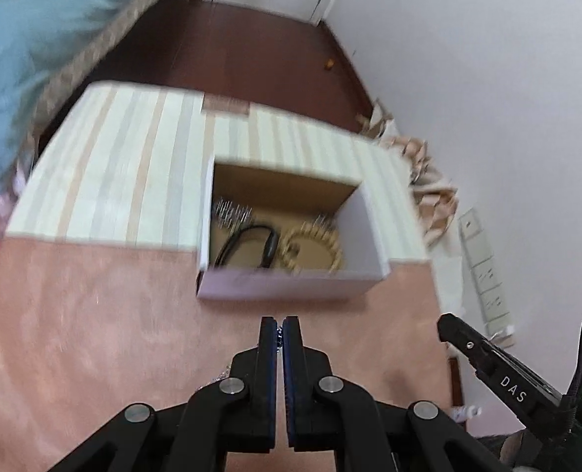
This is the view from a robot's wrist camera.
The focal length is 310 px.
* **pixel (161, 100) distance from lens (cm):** 40.1
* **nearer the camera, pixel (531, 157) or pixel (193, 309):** pixel (193, 309)
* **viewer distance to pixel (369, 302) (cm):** 35.9
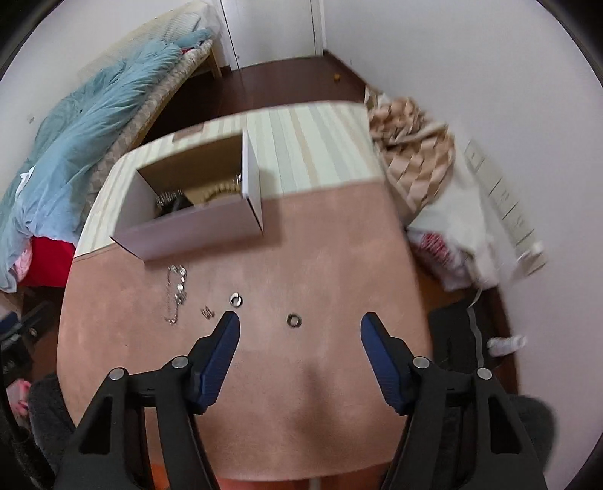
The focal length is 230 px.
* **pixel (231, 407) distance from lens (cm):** 18.8
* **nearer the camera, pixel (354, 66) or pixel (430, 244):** pixel (430, 244)
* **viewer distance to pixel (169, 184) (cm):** 30.4
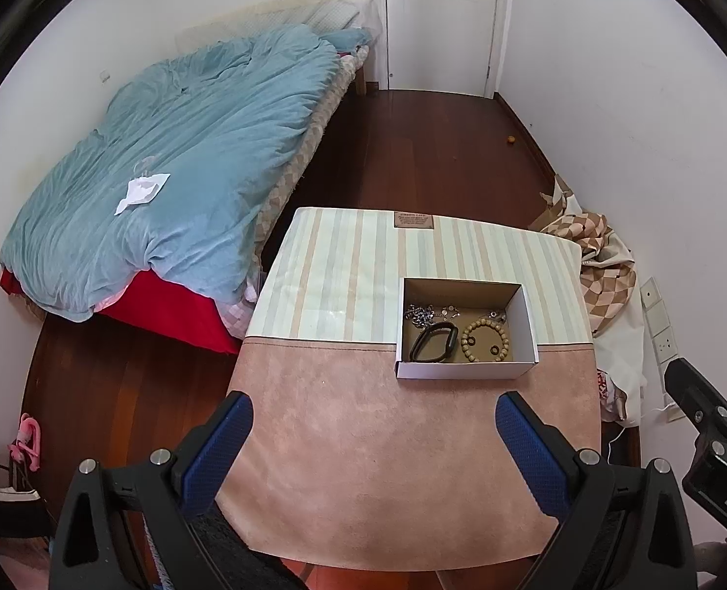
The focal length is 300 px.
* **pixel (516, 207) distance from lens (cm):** 122.1
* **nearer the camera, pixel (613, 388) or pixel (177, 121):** pixel (613, 388)
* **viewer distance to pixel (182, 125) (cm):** 70.9
